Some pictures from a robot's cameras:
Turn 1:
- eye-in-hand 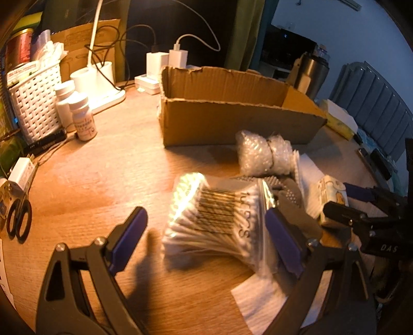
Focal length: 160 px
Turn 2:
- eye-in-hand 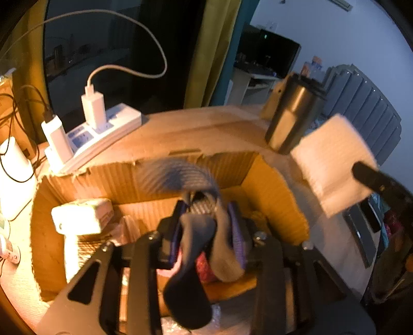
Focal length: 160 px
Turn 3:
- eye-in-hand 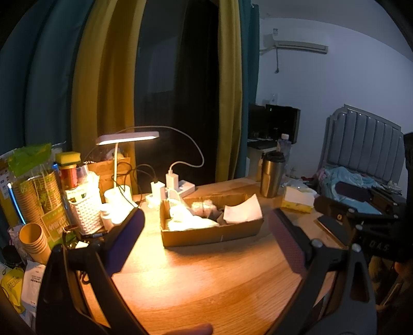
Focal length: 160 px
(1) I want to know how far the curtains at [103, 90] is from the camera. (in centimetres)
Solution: 46.6 centimetres
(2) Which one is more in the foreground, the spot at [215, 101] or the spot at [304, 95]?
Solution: the spot at [215, 101]
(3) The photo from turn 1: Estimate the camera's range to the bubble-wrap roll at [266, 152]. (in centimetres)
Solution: 15.7 centimetres
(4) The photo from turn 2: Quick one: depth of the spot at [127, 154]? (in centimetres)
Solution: 23.2 centimetres
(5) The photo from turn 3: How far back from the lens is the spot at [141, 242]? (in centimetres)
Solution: 35.3 centimetres
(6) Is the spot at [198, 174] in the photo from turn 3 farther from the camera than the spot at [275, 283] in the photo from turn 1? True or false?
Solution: true
